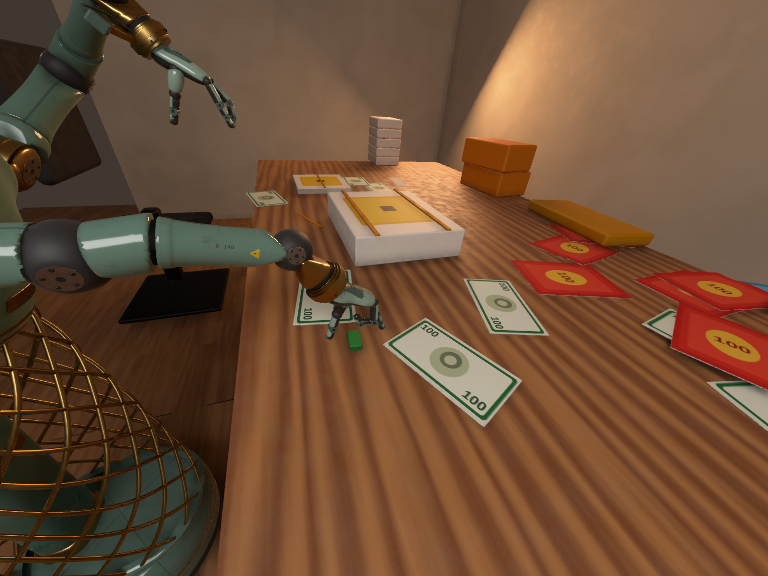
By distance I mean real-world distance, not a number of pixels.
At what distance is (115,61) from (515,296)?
333.6cm

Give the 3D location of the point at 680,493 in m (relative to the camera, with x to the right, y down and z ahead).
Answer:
(0.379, 0.262, 0.360)

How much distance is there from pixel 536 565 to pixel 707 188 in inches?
72.47

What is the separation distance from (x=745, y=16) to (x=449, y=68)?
2320 millimetres

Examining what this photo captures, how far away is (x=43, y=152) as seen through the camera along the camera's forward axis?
1.637 ft

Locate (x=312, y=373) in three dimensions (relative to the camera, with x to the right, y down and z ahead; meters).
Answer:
(-0.121, 0.145, 0.478)

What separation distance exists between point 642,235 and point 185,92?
332.0cm

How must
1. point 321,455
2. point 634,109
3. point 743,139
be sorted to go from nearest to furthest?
point 321,455, point 743,139, point 634,109

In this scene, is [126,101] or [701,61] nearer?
[701,61]

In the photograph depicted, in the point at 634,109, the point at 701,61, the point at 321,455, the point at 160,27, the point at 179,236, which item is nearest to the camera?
the point at 179,236

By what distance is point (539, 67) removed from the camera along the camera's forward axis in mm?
2023

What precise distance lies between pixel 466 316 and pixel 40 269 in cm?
63.0

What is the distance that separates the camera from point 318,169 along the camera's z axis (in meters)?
1.833

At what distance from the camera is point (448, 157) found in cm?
321.6

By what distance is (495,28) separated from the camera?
2.351 meters

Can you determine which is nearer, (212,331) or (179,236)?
(179,236)

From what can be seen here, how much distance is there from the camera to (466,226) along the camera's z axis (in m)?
1.129

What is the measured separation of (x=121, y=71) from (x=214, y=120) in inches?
25.75

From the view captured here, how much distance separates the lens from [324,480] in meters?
0.346

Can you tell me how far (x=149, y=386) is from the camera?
4.256 ft

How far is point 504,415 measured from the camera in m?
0.436

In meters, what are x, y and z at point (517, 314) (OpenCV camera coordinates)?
(0.309, 0.061, 0.653)

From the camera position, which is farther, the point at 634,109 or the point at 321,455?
the point at 634,109
